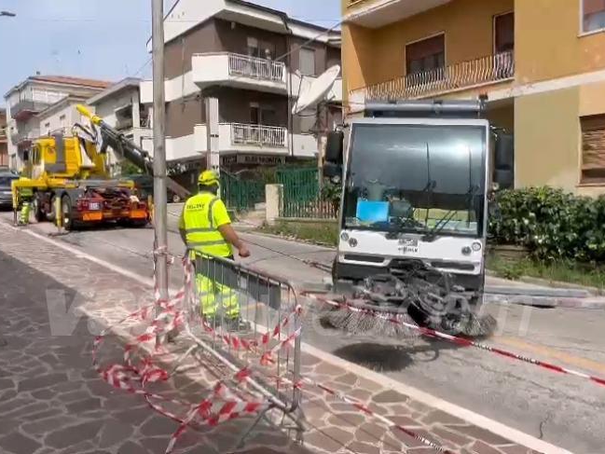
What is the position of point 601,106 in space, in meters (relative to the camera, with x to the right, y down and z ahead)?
(6.20, -2.50, 12.35)

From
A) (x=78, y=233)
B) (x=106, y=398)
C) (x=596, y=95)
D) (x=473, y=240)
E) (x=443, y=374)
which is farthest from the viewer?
(x=78, y=233)

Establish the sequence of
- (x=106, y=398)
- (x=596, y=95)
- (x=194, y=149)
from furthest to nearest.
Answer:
(x=194, y=149) → (x=596, y=95) → (x=106, y=398)

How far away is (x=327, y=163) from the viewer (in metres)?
6.96

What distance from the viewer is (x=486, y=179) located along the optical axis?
21.2ft

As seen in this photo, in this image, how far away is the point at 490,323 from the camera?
258 inches

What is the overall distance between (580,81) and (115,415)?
12.1m

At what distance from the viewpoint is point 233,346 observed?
478cm

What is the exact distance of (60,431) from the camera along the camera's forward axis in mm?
3850

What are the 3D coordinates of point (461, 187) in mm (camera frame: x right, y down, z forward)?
(1752, -431, 6503)

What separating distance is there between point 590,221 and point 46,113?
4577cm

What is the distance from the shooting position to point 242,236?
16.4 meters

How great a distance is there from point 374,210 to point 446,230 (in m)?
0.80

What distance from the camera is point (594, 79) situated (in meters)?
12.5

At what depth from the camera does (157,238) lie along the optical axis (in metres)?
5.63

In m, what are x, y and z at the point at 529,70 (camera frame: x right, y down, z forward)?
(5.26, -3.63, 13.74)

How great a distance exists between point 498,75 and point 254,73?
1574 cm

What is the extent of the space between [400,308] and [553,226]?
6392 millimetres

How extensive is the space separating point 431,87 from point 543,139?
4639mm

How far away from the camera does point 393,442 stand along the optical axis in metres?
3.84

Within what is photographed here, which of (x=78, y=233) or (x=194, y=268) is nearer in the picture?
(x=194, y=268)

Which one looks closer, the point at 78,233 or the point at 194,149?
the point at 78,233

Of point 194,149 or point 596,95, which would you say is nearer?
point 596,95
